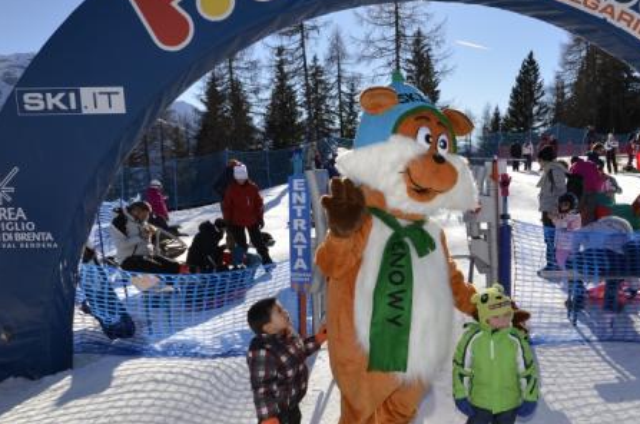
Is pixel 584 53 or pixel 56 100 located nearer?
pixel 56 100

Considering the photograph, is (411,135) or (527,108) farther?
(527,108)

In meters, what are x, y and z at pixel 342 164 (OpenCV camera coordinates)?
(0.14, -0.26, 3.03)

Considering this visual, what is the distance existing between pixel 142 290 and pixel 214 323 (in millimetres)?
854

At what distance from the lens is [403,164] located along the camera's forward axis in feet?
9.39

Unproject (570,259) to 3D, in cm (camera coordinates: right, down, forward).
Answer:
(291, 56, 609)

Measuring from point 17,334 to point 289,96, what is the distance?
30333 millimetres

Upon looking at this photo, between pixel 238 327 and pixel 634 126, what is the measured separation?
4007cm

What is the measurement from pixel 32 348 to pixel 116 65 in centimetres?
245

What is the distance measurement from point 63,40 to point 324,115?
31.4 meters

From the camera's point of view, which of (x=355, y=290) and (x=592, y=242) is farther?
(x=592, y=242)

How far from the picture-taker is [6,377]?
16.6 ft

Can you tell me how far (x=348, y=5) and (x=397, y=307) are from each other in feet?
10.5

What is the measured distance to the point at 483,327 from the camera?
2.82 metres

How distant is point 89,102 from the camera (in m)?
4.91

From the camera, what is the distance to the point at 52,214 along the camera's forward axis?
496 cm

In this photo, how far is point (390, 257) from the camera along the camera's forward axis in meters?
2.90

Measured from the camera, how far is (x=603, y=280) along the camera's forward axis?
552 centimetres

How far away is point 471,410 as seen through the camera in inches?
111

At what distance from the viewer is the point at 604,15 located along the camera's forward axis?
4.44 meters

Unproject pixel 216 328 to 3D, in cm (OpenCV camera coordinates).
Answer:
(-110, 130, 638)

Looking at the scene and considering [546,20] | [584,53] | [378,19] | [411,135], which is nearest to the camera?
[411,135]

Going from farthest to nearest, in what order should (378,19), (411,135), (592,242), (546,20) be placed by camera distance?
1. (378,19)
2. (592,242)
3. (546,20)
4. (411,135)
